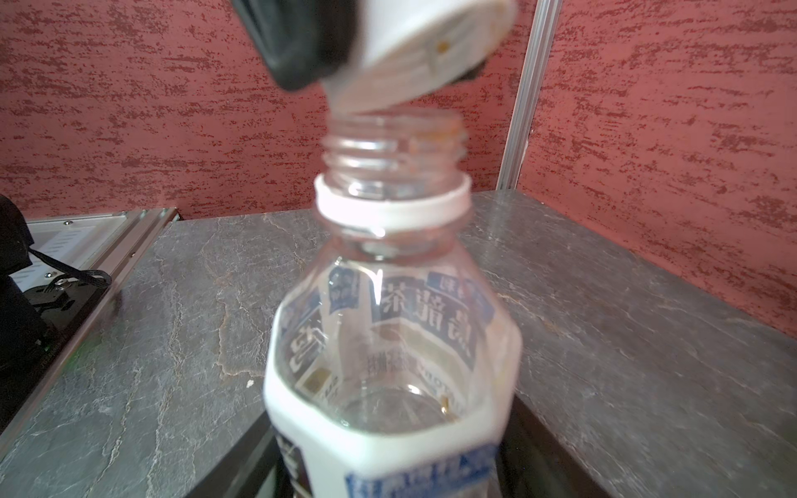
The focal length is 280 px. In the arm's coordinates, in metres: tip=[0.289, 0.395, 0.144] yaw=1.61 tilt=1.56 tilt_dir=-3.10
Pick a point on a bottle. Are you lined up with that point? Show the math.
Bottle: pixel (375, 422)
Spot straight below the gripper: (395, 403)
Error right in the image: about -0.006 m
Error up in the image: about -0.022 m
Image right, in the arm's axes = (cos(yaw), sin(yaw)) = (cos(1.61), sin(1.61)) = (-0.039, 0.999)
Image up, in the arm's axes = (-sin(yaw), cos(yaw)) = (-0.999, -0.039)
Move = error right * image right + error up * image up = -0.006 * (-0.039, 0.999) + (-0.022) * (-0.999, -0.039) = (0.022, -0.005) m
New position = tip + move = (0.289, 0.395) + (0.022, -0.005) = (0.311, 0.390) m
Length of the move = sqrt(0.022^2 + (-0.005)^2) = 0.023 m
Lined up (within 0.02 m)? 0.023 >= 0.02, so no
